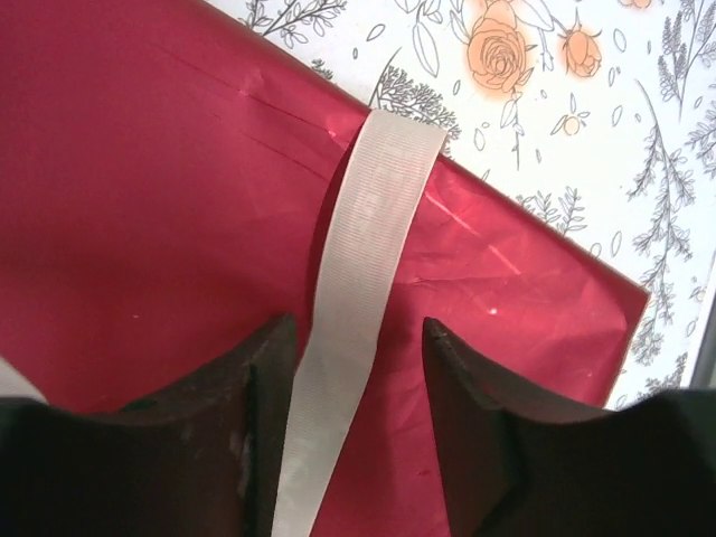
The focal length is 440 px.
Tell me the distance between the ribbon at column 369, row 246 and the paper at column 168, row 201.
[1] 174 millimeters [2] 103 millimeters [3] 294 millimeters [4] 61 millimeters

4

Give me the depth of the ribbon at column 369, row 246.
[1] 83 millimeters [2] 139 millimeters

2

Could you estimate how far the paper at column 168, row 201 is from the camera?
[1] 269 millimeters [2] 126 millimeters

2

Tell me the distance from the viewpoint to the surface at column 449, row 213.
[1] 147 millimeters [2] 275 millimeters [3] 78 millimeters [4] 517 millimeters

1

